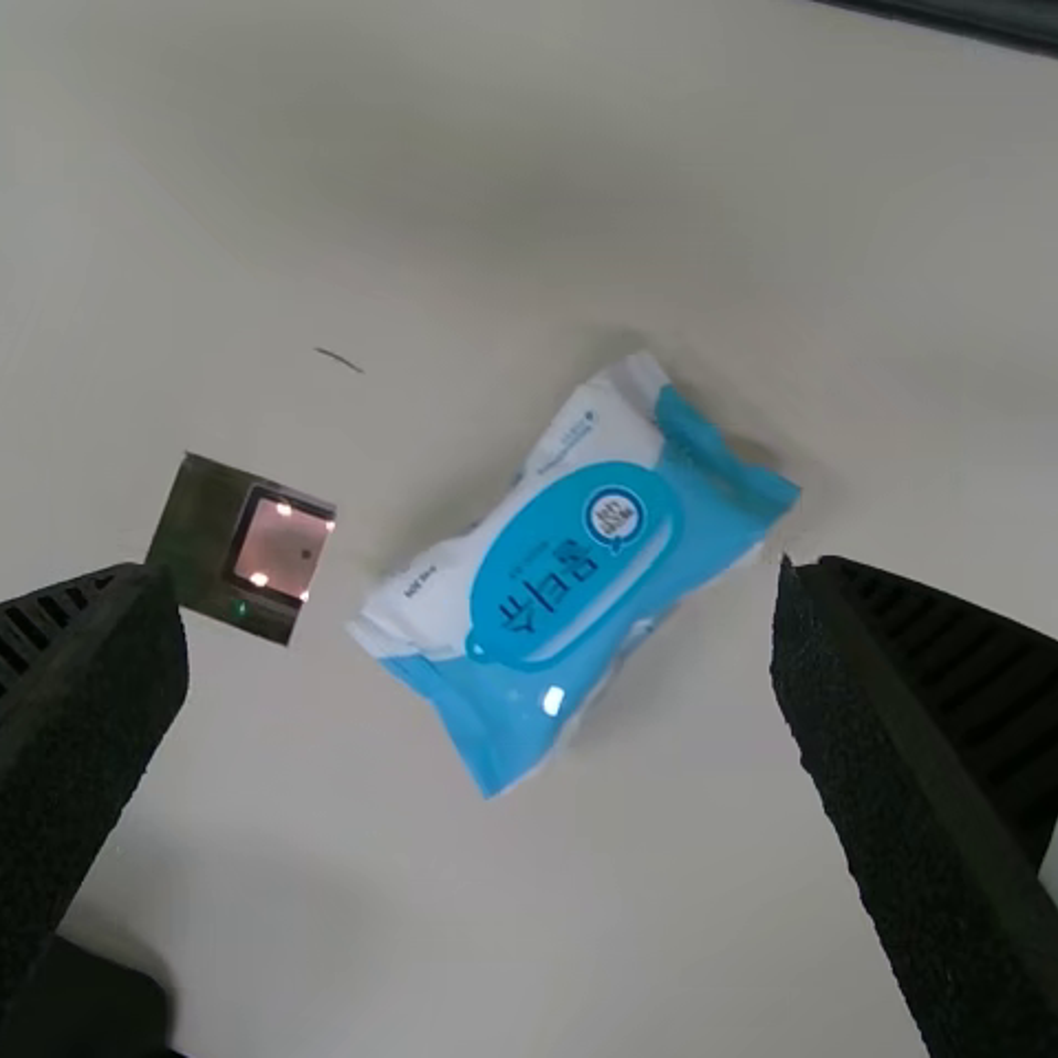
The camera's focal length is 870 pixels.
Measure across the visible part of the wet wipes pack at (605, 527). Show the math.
Real size ≈ 14.3 cm
Opposite edges: (429, 702), (711, 423)
Size in the image = √((711 − 429)² + (702 − 423)²) = 397 px
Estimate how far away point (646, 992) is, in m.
0.32
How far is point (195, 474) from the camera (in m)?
0.36
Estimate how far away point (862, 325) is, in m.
0.33
